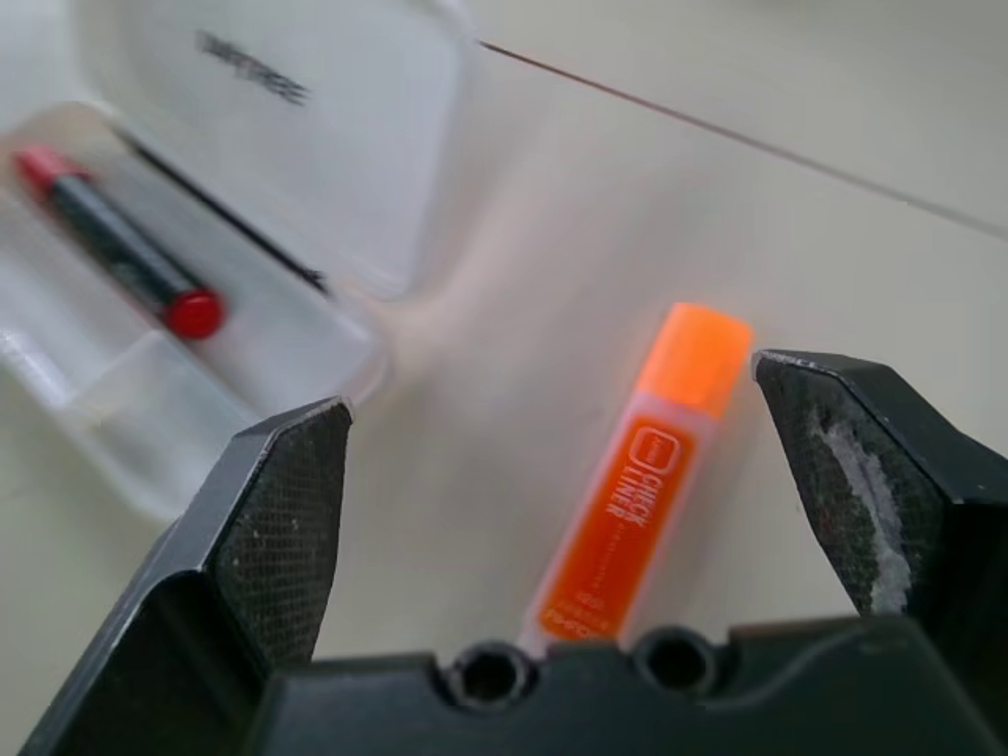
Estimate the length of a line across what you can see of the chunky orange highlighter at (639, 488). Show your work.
True span ≈ 2.4 cm
Endpoints: (598, 470), (682, 507)
Span in pixels = √((682 - 598)² + (507 - 470)²) = 92 px
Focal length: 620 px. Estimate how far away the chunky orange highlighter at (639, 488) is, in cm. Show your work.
Depth = focal length · true span / span in pixels = 620 · 2.4 / 92 = 16.2 cm
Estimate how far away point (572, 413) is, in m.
0.191
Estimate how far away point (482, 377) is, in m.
0.195
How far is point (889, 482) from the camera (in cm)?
6.7
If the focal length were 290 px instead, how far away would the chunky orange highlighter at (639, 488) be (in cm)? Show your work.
Depth = focal length · true span / span in pixels = 290 · 2.4 / 92 = 7.6 cm
